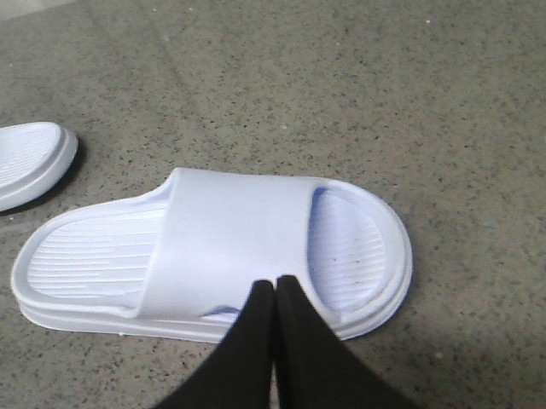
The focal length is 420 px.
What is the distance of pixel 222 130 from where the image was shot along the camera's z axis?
33.1 cm

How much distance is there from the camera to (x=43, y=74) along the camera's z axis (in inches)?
18.19

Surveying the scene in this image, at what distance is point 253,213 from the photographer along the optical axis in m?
0.214

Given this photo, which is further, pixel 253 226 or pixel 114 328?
pixel 114 328

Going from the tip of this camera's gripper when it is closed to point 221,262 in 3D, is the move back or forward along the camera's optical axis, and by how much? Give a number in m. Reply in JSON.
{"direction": "forward", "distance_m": 0.082}

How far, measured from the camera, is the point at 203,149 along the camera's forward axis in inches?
12.77

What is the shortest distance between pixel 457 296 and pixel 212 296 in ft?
0.400

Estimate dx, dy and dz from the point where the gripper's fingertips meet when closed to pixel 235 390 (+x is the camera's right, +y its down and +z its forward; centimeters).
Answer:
(-0.7, -0.2, -5.2)

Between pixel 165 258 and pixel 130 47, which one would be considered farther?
pixel 130 47

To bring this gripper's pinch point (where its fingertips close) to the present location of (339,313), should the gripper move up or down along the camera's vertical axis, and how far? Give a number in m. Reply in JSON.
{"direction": "down", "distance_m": 0.024}

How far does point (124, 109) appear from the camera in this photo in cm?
38.2

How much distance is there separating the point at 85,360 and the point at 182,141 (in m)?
0.171

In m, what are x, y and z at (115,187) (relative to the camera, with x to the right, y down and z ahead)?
(-0.125, -0.006, 0.326)

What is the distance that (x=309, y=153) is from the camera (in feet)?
0.960

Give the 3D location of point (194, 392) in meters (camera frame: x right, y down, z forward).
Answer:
(-0.013, 0.031, 0.065)

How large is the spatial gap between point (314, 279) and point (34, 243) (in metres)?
0.193

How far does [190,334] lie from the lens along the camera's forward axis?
22.7 centimetres

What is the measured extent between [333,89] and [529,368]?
8.68 inches

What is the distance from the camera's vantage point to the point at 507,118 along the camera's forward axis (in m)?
0.265

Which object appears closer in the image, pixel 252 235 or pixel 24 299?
pixel 252 235

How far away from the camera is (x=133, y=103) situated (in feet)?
1.263

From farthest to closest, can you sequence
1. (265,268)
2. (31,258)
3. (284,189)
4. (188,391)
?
(31,258) → (284,189) → (265,268) → (188,391)

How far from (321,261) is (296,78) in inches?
6.90

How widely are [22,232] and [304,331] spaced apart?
315mm

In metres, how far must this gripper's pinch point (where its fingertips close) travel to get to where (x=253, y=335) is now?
0.034

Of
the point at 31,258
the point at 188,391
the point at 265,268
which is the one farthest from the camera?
the point at 31,258

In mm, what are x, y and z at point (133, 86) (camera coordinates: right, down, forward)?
(-136, -104, 401)
